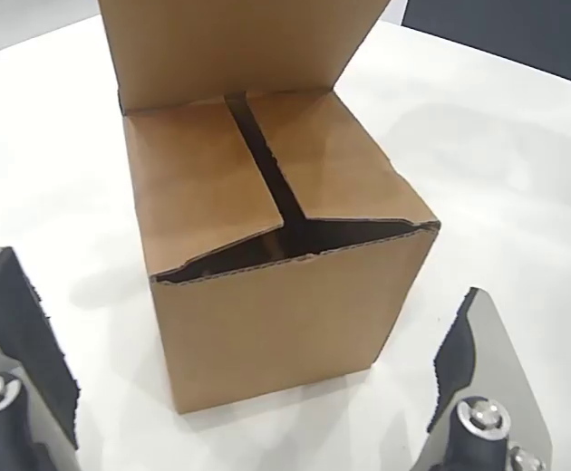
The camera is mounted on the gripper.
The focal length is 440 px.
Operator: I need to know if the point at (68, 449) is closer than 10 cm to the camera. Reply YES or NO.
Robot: YES
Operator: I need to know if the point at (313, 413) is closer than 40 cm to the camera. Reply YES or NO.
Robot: YES
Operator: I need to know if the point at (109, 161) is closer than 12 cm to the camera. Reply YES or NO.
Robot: NO
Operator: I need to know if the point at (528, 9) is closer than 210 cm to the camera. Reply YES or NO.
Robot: YES
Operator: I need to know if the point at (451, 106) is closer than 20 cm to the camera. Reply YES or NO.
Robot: NO
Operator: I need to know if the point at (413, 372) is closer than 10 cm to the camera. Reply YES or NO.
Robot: NO
